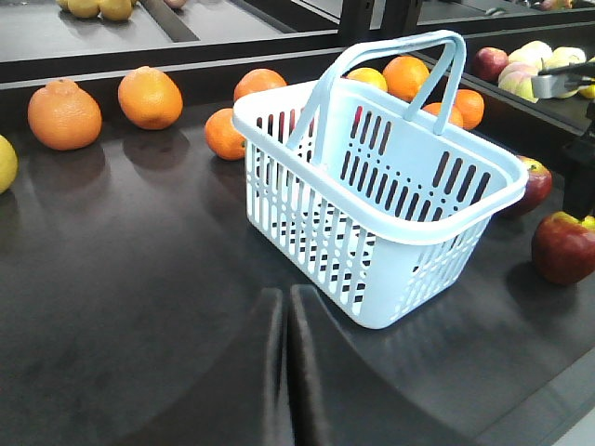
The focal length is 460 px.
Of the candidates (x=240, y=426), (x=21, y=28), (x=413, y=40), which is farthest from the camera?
(x=21, y=28)

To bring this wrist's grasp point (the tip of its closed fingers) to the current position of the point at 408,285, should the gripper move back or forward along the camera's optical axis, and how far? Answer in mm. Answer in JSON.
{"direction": "forward", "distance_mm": 294}

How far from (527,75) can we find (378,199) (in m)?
0.54

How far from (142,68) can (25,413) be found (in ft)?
1.68

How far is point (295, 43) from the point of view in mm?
1001

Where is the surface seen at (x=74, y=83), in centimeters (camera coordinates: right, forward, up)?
(-31.2, 70.2, 18.0)

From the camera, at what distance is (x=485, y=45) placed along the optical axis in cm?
120.6

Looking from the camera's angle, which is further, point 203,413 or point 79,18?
point 79,18

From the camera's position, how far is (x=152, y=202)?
23.50 inches

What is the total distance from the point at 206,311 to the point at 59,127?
1.164 ft

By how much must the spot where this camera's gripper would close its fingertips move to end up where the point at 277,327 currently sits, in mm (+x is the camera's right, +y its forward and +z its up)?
(-2, -25, 5)

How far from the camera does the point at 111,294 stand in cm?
46.7

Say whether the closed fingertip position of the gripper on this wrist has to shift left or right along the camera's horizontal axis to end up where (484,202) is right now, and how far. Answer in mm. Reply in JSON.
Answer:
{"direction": "right", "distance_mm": 171}

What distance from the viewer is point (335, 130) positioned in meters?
0.61

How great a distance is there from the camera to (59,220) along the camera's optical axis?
0.55 m

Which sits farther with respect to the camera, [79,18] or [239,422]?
[79,18]

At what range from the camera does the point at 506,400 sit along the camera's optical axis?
0.41 meters

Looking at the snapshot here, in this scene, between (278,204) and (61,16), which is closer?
(278,204)

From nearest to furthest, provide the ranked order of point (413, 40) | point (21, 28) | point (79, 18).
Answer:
point (413, 40), point (21, 28), point (79, 18)

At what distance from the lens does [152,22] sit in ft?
3.88

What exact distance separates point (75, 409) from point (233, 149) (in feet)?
1.28

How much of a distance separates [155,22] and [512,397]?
1126 millimetres

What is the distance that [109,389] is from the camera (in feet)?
1.26

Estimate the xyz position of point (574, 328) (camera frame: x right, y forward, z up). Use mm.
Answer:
(301, 488, -130)

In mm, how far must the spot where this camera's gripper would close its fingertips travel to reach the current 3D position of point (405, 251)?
275

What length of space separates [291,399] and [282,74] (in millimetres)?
850

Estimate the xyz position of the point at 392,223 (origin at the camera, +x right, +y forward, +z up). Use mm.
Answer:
(82, 351, -15)
